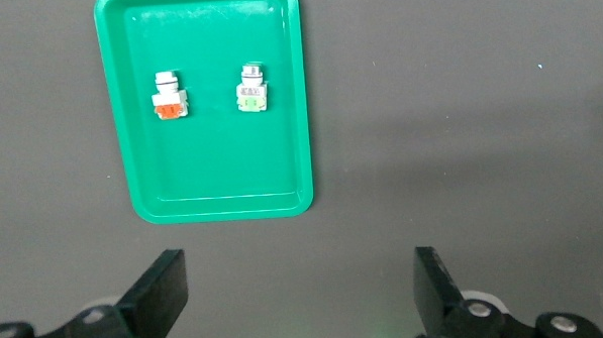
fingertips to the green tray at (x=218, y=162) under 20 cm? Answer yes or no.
no

